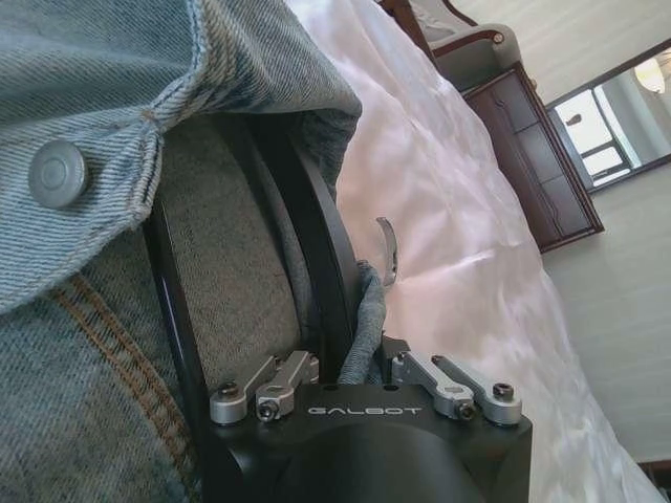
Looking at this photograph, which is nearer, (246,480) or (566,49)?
(246,480)

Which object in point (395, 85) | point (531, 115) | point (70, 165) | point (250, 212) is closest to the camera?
point (70, 165)

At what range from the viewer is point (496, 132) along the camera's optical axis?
2471 millimetres

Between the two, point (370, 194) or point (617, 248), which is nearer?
point (370, 194)

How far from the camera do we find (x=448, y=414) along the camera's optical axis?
0.116 m

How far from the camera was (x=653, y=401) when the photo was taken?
8.242ft

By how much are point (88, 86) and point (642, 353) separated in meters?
3.215

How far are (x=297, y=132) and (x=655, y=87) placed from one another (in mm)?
3035

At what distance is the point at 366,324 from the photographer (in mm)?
183

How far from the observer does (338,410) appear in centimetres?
12.1

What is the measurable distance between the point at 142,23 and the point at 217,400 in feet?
0.348

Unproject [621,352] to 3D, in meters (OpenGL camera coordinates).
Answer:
(1.855, -0.630, -2.571)

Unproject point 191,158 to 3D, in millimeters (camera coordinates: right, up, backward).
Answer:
(-55, 38, -161)

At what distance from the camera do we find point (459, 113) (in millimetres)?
886

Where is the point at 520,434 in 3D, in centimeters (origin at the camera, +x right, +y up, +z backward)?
(5.2, -4.9, -11.0)

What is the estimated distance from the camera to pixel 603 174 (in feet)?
8.310

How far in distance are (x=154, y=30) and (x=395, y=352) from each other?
14.1 centimetres

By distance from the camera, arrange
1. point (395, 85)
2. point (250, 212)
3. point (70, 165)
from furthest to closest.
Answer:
1. point (395, 85)
2. point (250, 212)
3. point (70, 165)

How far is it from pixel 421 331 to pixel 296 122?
0.178 meters

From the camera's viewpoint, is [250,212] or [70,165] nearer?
[70,165]

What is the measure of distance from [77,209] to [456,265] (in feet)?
1.226

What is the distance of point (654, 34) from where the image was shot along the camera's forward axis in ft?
7.700

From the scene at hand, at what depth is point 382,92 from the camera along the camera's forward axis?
0.426m
